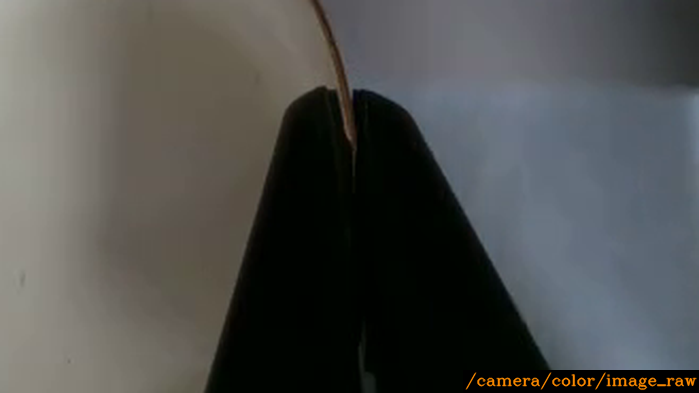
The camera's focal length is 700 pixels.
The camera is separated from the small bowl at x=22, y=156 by 16.3 cm.
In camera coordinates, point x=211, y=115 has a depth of 15.3 cm.
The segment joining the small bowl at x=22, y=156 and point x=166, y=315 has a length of 5.3 cm.
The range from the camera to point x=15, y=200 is 16.3 cm.
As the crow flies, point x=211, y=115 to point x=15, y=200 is 5.4 cm.
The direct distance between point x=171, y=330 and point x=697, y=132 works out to 56.5 cm.
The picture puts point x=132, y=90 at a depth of 15.9 cm.
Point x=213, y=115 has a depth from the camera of 15.3 cm.
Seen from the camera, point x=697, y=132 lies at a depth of 60.7 cm.
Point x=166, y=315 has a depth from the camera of 15.7 cm.
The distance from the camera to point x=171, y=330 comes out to 15.7 cm.
